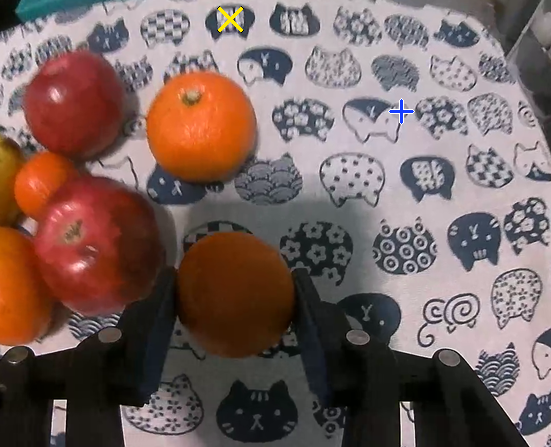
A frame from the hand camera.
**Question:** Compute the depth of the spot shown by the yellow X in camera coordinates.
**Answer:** 20.7 centimeters

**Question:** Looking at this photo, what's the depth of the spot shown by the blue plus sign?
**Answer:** 20.3 centimeters

